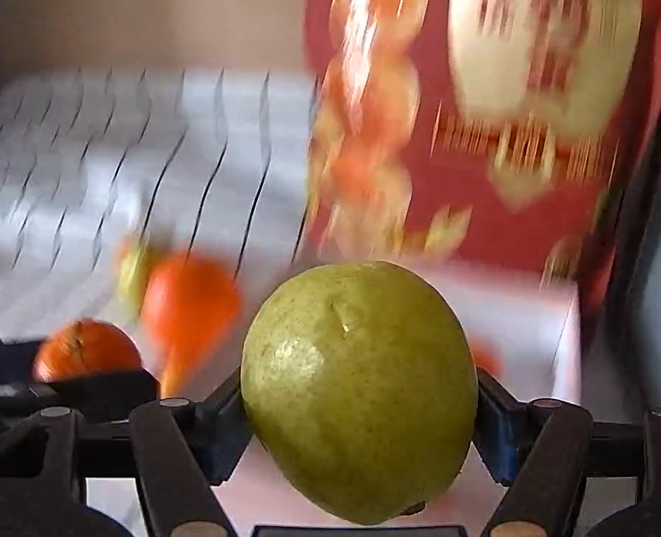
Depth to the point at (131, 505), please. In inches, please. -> The depth is 10.5 inches.
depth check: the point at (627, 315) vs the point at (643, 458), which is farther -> It would be the point at (627, 315).
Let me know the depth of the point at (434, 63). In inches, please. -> It's about 12.8 inches away.
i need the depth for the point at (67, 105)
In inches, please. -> The depth is 21.6 inches.
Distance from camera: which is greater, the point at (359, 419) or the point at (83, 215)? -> The point at (83, 215), I'd say.
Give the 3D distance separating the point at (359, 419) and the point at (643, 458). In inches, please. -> Just about 2.0 inches.
